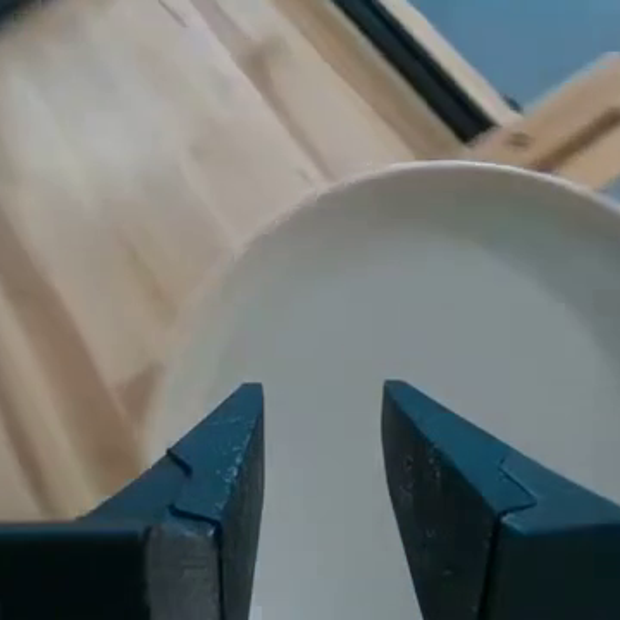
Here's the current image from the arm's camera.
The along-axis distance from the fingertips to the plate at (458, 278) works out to 9.3 centimetres.
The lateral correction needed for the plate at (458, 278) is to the right.
